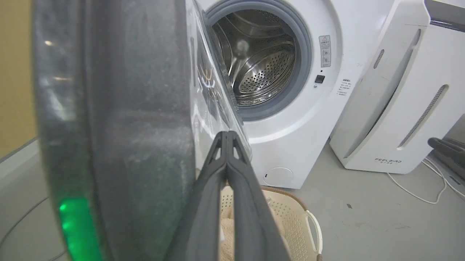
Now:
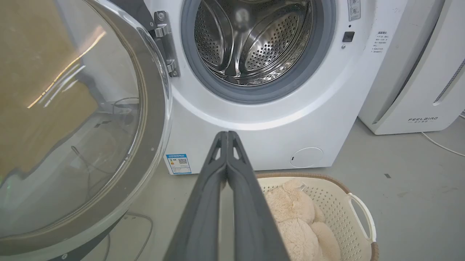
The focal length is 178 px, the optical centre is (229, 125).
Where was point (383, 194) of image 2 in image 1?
[342, 221]
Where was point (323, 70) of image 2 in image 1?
[298, 102]
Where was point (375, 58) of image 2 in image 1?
[340, 99]
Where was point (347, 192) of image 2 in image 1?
[305, 209]
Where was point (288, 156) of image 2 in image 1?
[263, 173]
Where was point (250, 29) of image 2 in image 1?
[248, 58]
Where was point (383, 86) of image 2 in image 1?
[355, 126]
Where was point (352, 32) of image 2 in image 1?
[323, 76]
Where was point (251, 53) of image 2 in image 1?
[246, 78]
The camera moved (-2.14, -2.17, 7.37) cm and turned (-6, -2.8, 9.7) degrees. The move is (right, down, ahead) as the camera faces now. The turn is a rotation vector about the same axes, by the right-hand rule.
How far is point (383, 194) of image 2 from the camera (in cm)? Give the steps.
Match in image 1: (342, 221)
Lens distortion: too large to triangulate
Estimated depth ≈ 59.0 cm
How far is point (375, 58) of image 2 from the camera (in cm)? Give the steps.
Match in image 1: (340, 99)
Lens distortion: too large to triangulate
Estimated depth ≈ 40.1 cm
